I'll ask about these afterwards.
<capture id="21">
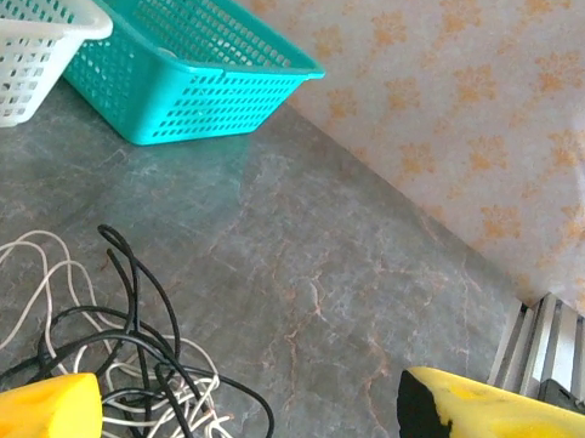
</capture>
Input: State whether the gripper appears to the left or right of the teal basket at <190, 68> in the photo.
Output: right
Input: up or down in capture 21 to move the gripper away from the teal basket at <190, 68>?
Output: down
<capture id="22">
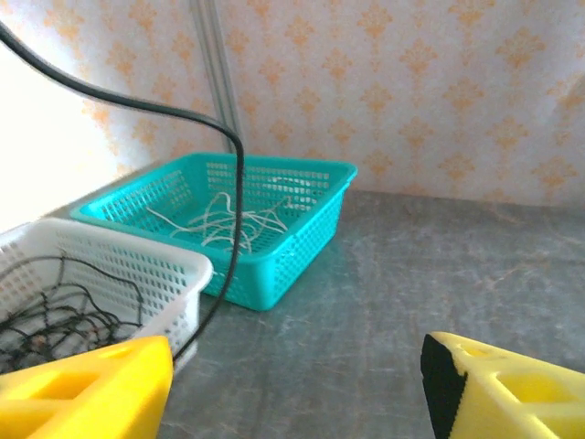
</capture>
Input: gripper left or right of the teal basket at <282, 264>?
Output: right
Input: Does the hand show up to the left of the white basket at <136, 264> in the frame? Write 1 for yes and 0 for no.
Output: 0
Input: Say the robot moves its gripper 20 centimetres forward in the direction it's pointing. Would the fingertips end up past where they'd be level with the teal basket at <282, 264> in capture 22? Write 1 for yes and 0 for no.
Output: 0
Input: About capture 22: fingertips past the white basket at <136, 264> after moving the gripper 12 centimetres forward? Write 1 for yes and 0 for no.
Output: 0
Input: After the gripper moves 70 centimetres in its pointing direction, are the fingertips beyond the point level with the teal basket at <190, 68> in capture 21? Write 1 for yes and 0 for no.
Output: 1
